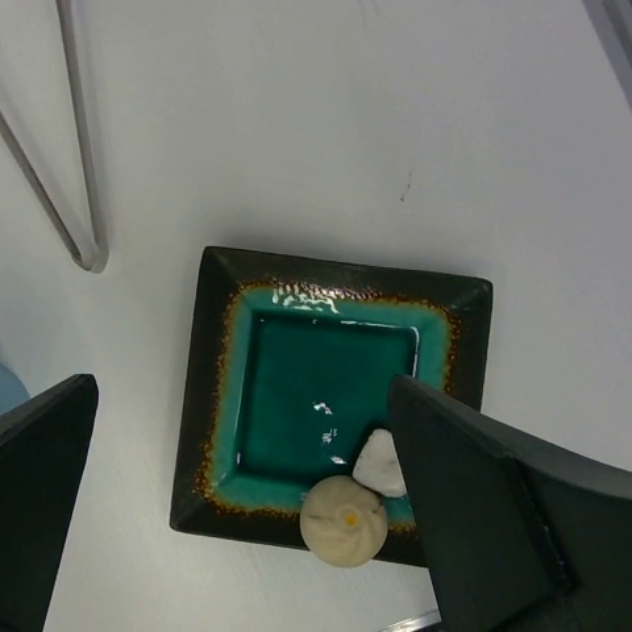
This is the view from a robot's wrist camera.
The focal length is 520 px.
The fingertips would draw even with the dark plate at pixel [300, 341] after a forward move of 152 millimetres.
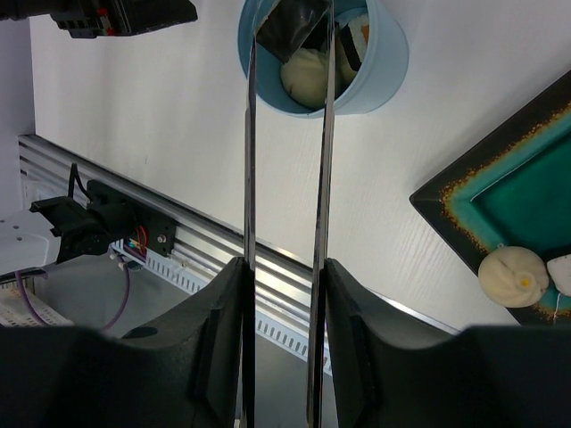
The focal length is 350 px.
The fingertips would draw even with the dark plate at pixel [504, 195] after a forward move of 152 millimetres.
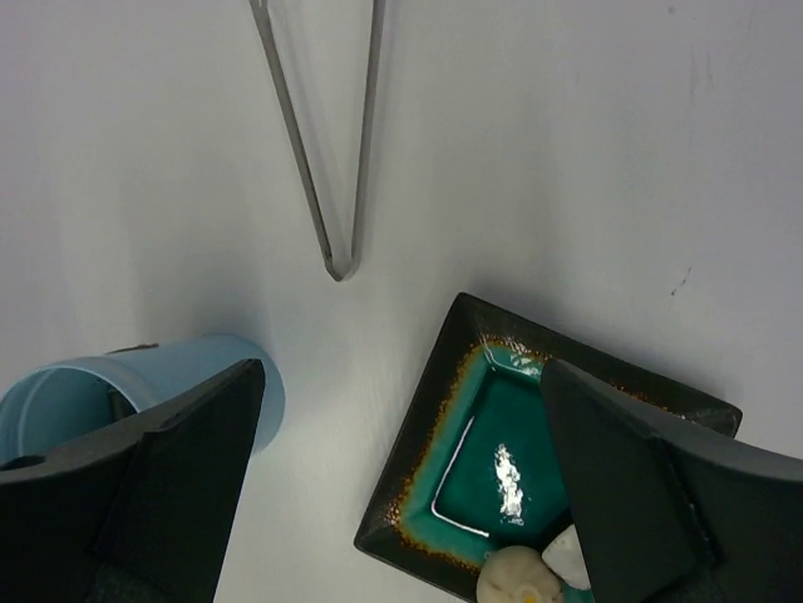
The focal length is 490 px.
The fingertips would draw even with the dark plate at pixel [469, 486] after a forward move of 51 millimetres.
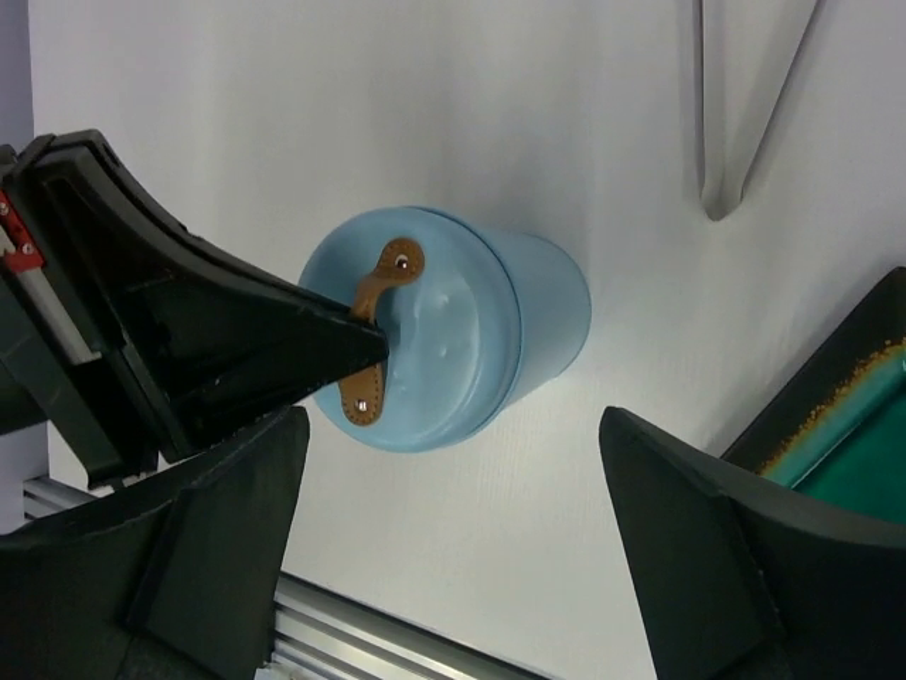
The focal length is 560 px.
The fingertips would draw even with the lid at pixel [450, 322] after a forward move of 71 millimetres.
